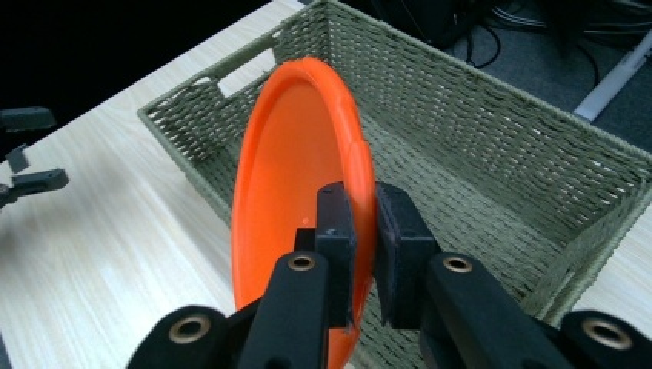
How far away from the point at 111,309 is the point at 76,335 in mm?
40

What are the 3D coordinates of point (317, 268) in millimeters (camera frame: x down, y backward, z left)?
(17, -68, 2)

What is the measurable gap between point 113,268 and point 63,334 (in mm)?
76

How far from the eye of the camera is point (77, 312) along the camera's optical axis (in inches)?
14.14

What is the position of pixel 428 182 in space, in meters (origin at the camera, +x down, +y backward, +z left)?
(-0.003, -0.393, -0.121)

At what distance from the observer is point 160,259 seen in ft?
1.250

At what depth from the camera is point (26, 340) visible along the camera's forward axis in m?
0.349

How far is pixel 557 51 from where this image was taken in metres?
1.565

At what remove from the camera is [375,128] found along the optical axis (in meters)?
0.441

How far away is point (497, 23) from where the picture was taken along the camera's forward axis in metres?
1.715

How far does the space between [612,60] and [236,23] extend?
1728mm

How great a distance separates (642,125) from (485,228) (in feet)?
4.548

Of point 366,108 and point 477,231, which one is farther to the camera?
point 366,108

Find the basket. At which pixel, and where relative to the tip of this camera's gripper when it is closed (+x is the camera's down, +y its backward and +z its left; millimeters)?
(494,154), offset (-39, -254, -177)

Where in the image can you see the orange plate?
(288, 171)

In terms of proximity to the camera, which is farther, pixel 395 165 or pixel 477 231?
pixel 395 165

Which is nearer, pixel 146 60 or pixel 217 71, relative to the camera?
pixel 217 71

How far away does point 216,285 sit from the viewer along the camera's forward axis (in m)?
0.358

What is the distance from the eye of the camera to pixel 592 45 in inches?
61.42
